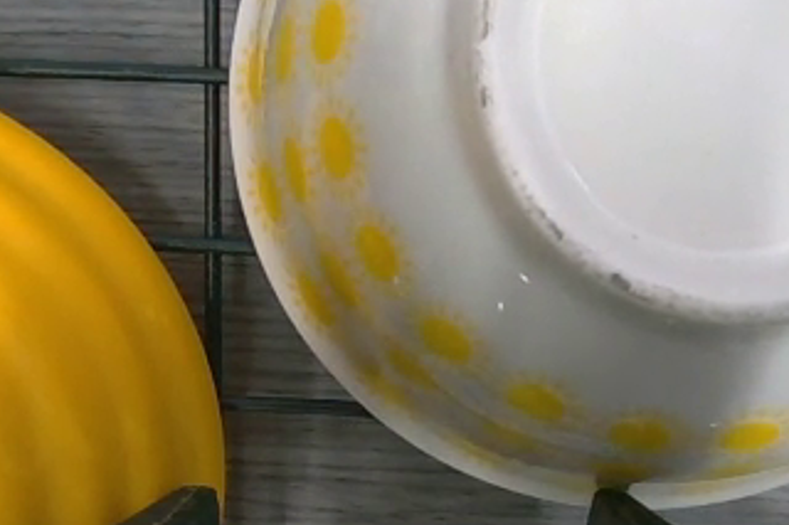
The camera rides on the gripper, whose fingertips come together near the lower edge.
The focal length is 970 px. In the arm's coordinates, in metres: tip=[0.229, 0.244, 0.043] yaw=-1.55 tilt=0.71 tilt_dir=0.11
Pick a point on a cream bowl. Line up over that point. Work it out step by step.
Cream bowl: at (664, 134)
Going straight down, the gripper lands at: (406, 472)
Error right in the image ≈ 0.032 m
Error up in the image ≈ 0.053 m
Image right, in the arm's axes = (cos(yaw), sin(yaw)) = (cos(-1.55), sin(-1.55)) = (0.021, -1.000)
Image up, in the arm's axes = (-sin(yaw), cos(yaw)) = (1.000, 0.021)
Move = error right × image right + error up × image up = 0.032 × (0.021, -1.000) + 0.053 × (1.000, 0.021) = (0.054, -0.031) m
New position = tip + move = (0.229, 0.244) + (0.054, -0.031) = (0.283, 0.213) m
Distance to move = √(0.054² + (-0.031)²) = 0.062 m
Lined up already (within 0.02 m)? 0.062 ≥ 0.02, so no
